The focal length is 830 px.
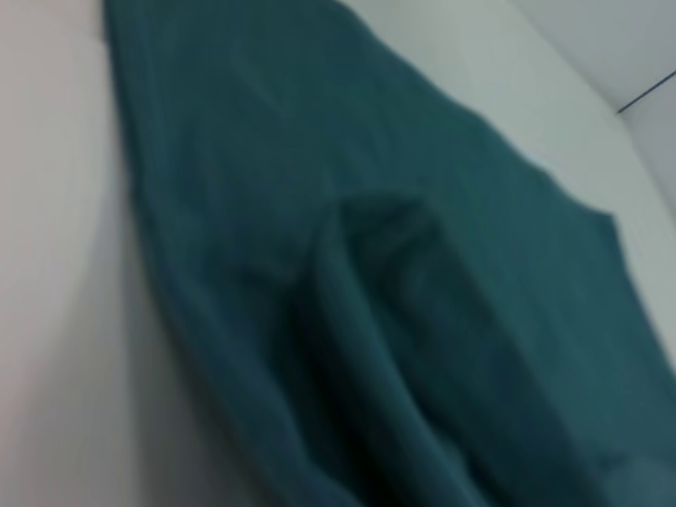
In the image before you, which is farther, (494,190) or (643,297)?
(643,297)

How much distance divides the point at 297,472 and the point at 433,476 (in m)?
0.04

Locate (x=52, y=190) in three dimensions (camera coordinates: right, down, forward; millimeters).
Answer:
(-84, -19, 249)

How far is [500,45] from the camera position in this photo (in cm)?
81.2

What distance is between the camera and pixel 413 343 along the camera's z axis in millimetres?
316

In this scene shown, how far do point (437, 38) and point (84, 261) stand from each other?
0.47 meters

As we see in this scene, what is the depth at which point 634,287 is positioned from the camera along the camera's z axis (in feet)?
2.21

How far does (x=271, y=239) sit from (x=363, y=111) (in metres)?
0.16

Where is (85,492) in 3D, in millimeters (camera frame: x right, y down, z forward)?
(-60, 57, 204)

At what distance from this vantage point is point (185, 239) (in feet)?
0.92

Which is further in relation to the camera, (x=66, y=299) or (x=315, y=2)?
(x=315, y=2)

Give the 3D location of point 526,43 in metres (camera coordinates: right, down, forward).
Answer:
(0.208, -0.233, 0.917)

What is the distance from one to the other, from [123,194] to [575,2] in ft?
2.79

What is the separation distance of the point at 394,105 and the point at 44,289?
12.04 inches

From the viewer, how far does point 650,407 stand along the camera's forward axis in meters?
0.54

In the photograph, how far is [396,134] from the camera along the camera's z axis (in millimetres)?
474

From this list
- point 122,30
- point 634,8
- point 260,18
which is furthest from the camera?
point 634,8

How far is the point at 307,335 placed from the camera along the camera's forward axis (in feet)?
0.97

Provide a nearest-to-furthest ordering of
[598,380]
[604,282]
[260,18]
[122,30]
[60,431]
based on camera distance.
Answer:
[60,431]
[122,30]
[260,18]
[598,380]
[604,282]

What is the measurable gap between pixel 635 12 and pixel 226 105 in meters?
0.82

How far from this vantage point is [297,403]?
0.28 meters

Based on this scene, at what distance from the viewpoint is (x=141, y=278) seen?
25.6 cm

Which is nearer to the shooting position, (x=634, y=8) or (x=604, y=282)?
(x=604, y=282)
